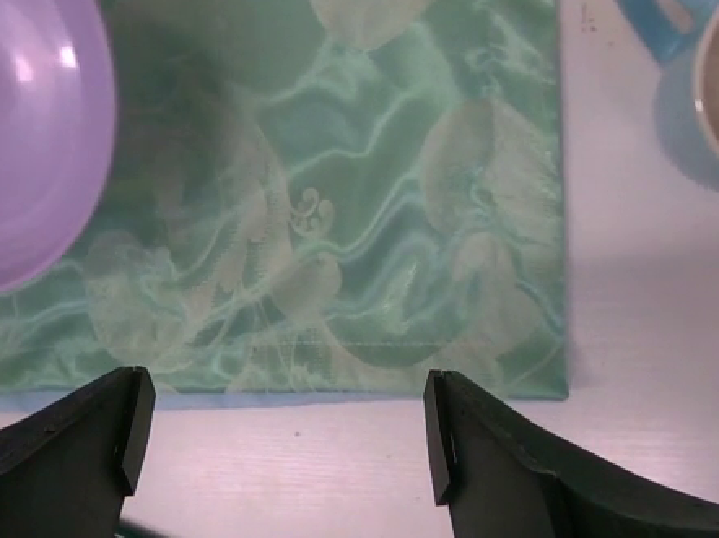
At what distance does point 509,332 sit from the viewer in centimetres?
32.5

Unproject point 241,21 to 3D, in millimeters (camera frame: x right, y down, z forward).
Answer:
(-61, -128, 333)

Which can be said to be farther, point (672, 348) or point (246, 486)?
point (246, 486)

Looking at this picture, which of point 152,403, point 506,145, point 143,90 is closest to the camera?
point 152,403

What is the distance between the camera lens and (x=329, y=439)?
35.6 cm

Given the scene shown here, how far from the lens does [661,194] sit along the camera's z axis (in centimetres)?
31.1

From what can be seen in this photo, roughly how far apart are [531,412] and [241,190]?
0.191 metres

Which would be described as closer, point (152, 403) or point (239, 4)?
point (152, 403)

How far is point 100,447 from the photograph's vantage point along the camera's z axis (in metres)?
0.118

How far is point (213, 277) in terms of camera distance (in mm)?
348

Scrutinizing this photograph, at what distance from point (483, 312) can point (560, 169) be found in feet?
0.256

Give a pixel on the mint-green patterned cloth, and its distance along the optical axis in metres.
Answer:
[394,228], 0.331 metres

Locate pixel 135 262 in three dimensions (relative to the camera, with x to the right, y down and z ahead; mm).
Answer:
(-128, -4, 356)

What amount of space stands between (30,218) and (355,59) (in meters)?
0.177

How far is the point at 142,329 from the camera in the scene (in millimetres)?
358

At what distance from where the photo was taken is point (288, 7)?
32.8 cm

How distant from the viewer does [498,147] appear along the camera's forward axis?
31.8cm

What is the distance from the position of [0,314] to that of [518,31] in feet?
1.087
